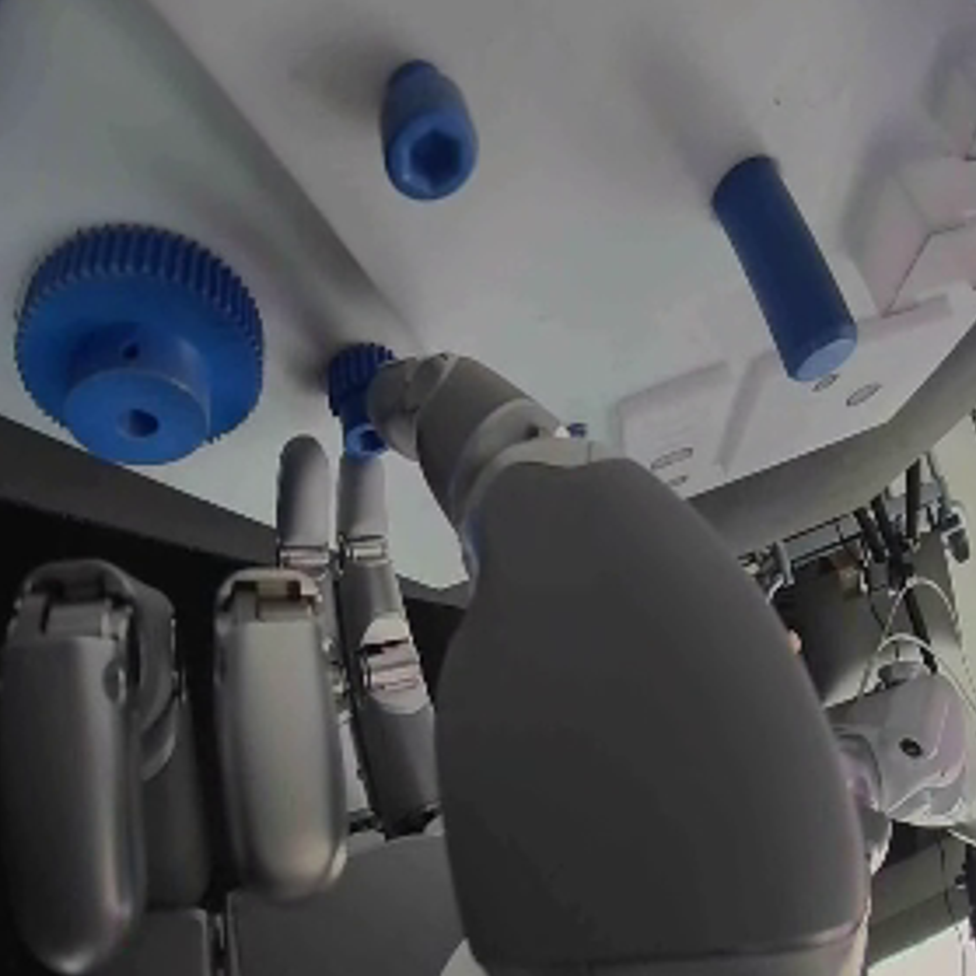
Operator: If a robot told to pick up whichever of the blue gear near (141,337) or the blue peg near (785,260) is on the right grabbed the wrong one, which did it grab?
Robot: The blue gear.
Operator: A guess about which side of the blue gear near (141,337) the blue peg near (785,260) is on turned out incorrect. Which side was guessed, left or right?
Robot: Left.
